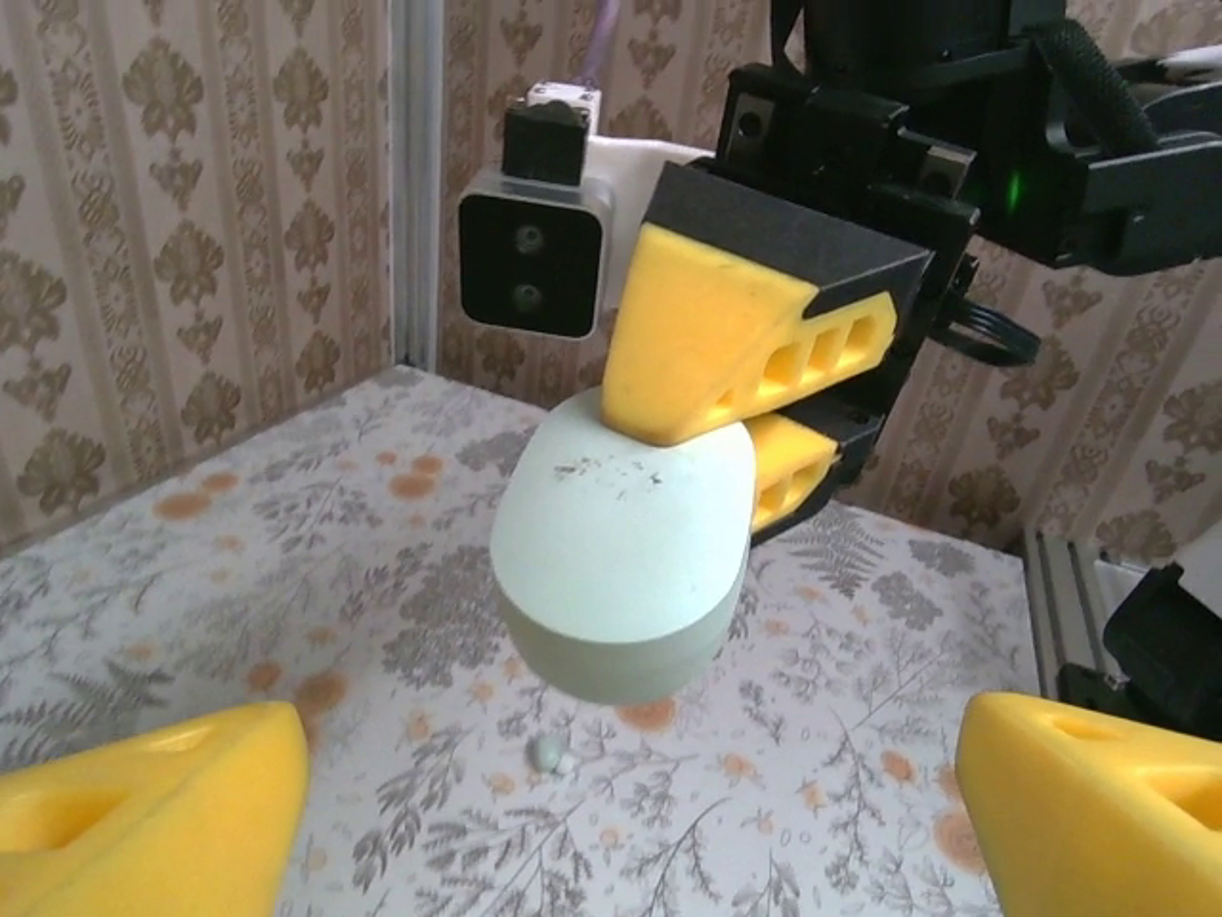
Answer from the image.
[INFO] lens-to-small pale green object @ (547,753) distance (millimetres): 428
